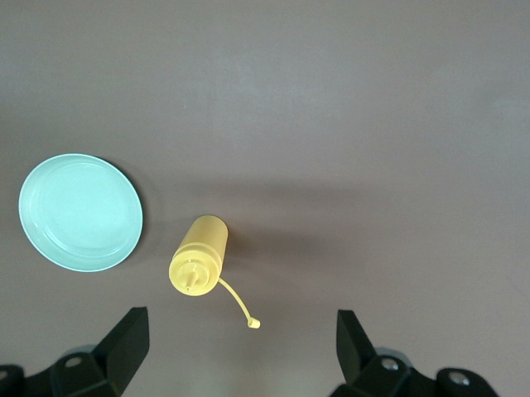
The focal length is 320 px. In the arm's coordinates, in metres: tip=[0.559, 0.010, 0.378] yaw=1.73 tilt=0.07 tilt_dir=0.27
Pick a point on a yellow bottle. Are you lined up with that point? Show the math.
Yellow bottle: at (195, 266)
Where the gripper would land: (256, 194)
Offset right in the picture ~ -0.070 m
Offset up in the picture ~ -0.057 m
Picture right, in the arm's axes = (cos(yaw), sin(yaw)) = (cos(1.73), sin(1.73)) = (-0.159, 0.987)
Picture up, in the arm's axes = (-sin(yaw), cos(yaw)) = (-0.987, -0.159)
Move = offset right * picture right + offset up * picture up = -0.070 * (-0.159, 0.987) + (-0.057) * (-0.987, -0.159) = (0.067, -0.060) m
Target = tip + move = (0.559, 0.010) + (0.067, -0.060) = (0.626, -0.050) m
Distance to move = sqrt(0.067**2 + (-0.060)**2) = 0.090 m
Lined up (within 0.02 m)? 0.090 >= 0.02, so no
